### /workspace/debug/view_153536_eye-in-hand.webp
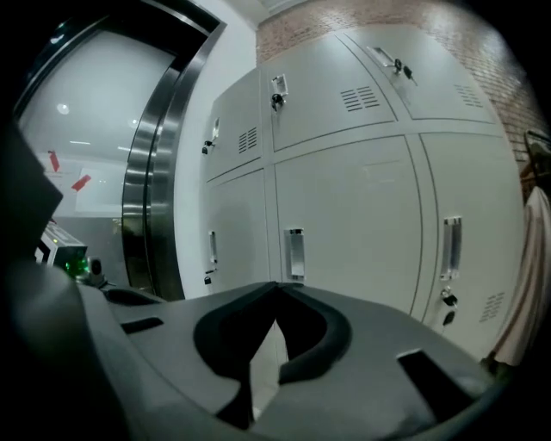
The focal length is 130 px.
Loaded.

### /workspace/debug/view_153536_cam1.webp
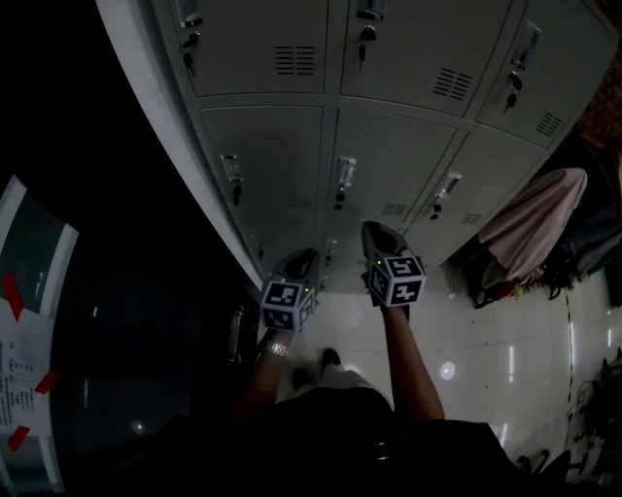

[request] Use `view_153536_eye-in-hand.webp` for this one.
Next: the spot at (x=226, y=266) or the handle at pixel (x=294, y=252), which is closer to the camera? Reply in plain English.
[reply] It looks like the handle at pixel (x=294, y=252) is nearer.
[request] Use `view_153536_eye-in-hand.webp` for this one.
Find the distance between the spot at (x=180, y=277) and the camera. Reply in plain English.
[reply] That's 36.0 centimetres.
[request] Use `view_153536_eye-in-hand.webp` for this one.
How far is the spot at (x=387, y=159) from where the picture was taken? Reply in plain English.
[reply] It's about 16.3 centimetres away.
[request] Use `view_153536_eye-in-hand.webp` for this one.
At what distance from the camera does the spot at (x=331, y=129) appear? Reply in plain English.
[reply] Close to 21.1 centimetres.
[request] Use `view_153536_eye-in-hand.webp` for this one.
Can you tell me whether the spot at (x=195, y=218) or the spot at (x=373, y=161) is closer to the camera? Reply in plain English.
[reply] That's the spot at (x=373, y=161).
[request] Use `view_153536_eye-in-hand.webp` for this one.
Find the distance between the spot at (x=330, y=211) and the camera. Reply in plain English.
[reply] Roughly 21.9 centimetres from the viewpoint.
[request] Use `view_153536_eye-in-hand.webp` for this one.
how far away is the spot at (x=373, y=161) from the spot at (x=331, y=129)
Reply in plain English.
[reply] About 10.1 centimetres.
